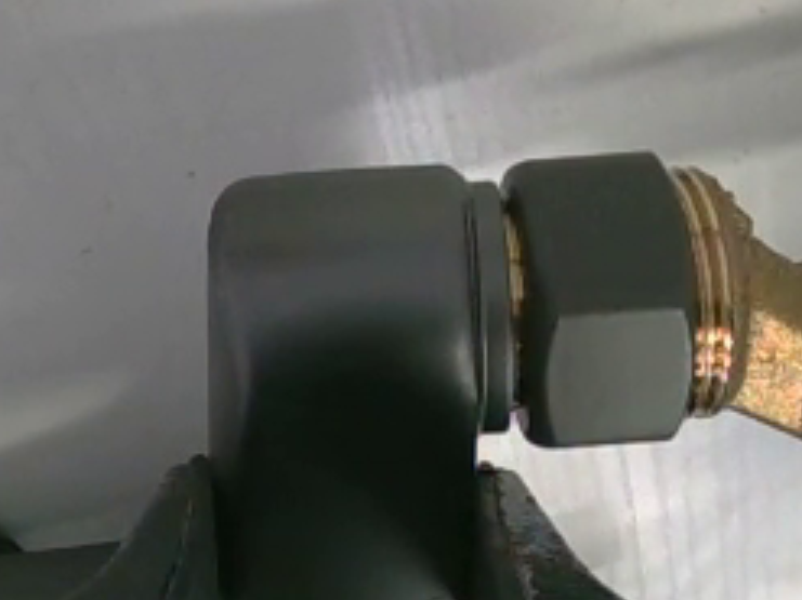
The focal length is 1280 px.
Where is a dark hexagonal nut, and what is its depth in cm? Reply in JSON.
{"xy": [602, 222], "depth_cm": 12.0}
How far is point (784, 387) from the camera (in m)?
0.128
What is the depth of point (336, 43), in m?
0.150
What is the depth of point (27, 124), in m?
0.150
